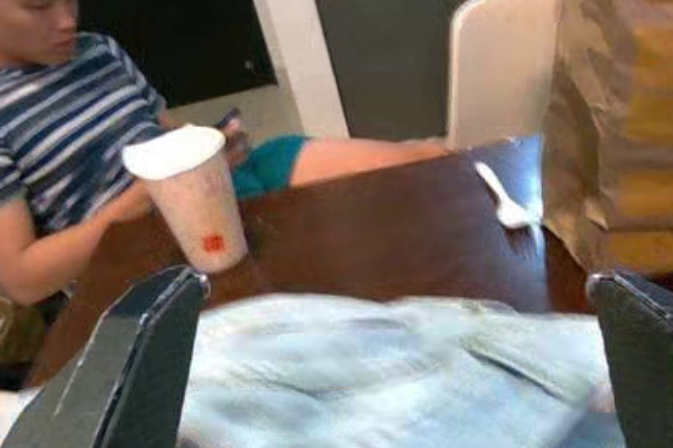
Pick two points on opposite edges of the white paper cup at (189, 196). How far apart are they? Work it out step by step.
Physical size ≈ 14.4 cm
Opposite edges: (168, 133), (215, 272)
Size in the image = √((215 − 168)² + (272 − 133)²) = 147 px
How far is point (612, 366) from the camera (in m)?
0.106
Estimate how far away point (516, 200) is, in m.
0.592
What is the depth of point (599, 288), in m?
0.112
